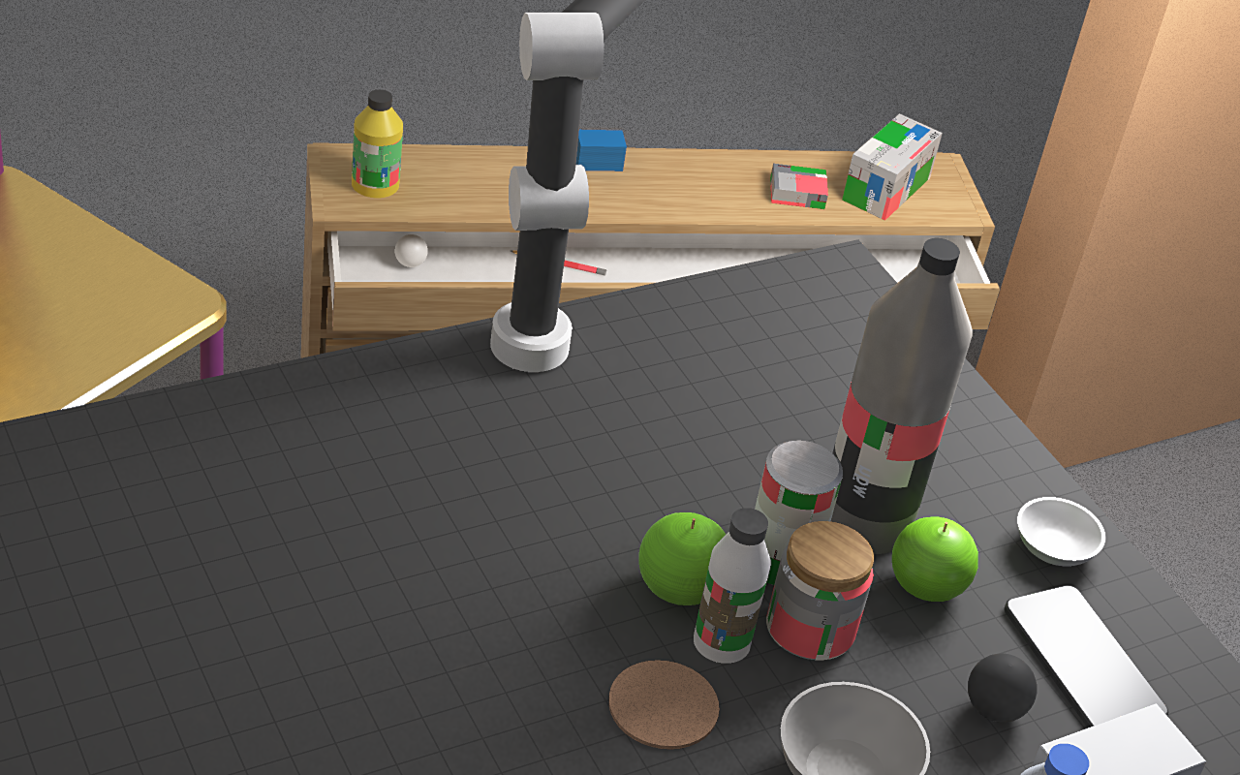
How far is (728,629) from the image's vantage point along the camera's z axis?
169.5cm

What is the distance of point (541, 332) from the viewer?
1.960 metres

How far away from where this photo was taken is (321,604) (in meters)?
1.716

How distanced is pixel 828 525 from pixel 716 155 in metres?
1.178

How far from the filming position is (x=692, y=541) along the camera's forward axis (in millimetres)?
1724

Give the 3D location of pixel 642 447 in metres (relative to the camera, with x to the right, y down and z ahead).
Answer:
(0.021, 0.056, 1.914)

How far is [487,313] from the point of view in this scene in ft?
8.484

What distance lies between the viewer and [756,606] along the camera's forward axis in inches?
66.46

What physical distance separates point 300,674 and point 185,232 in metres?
1.751

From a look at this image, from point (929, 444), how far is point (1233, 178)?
4.111ft

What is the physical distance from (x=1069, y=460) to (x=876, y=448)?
1.411 m

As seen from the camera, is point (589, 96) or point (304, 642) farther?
point (589, 96)

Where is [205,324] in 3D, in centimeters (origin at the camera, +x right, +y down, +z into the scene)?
(-48.7, -7.5, 241.3)

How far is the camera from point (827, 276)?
7.059ft

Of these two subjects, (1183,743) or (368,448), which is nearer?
(1183,743)

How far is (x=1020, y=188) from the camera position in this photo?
3.678m

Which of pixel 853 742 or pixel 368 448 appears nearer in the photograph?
pixel 853 742
